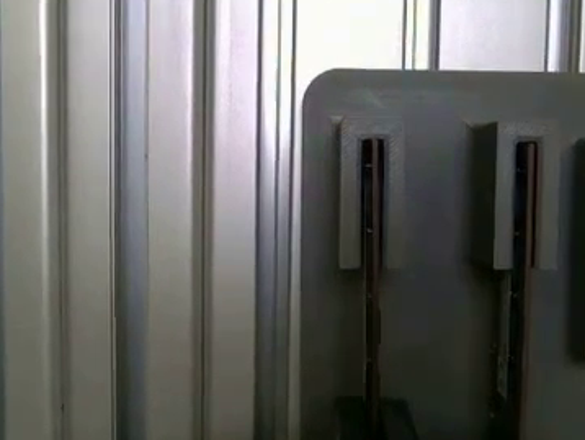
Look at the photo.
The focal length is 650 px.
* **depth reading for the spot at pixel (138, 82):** 17.6 centimeters
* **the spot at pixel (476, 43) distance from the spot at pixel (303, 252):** 7.3 centimeters
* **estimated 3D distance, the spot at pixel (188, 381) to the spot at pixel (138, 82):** 8.3 centimeters
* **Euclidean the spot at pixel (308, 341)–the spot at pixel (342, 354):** 1.0 centimeters
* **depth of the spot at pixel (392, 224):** 16.6 centimeters
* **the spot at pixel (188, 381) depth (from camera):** 18.0 centimeters
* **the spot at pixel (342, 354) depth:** 16.9 centimeters
